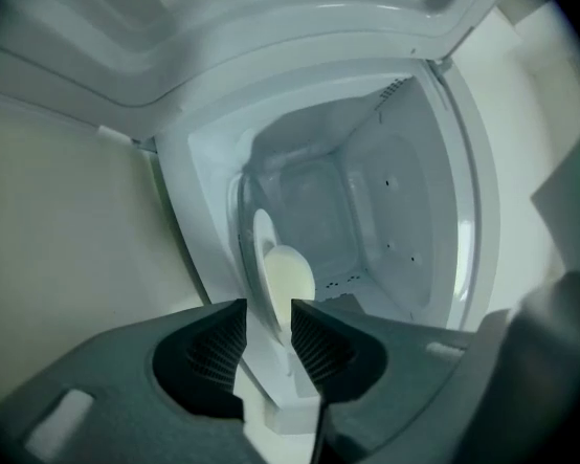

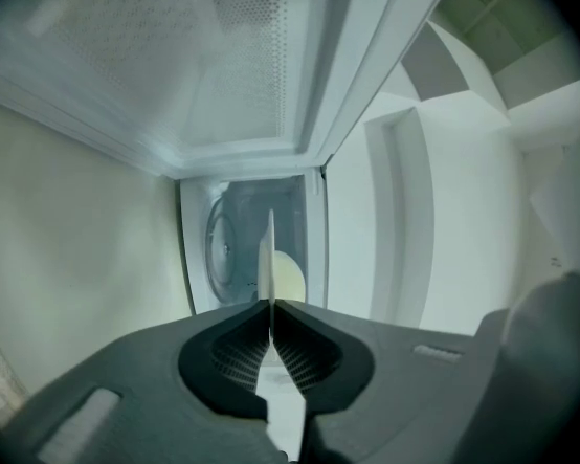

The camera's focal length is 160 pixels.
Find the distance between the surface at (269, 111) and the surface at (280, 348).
18.7 centimeters
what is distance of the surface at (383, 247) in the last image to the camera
63.1 centimeters
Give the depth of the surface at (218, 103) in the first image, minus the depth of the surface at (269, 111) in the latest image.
-4.0 centimeters
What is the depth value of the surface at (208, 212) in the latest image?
26.5 centimeters
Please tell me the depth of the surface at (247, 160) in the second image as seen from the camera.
18.5 centimeters
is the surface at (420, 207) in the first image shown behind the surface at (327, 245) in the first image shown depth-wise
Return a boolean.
false
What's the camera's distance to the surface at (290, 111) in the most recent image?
11.4 centimeters
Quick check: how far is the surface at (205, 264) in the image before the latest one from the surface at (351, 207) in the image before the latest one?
31.5 centimeters
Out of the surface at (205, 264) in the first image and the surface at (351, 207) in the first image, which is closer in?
the surface at (205, 264) in the first image
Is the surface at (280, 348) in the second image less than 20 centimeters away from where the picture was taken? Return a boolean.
true
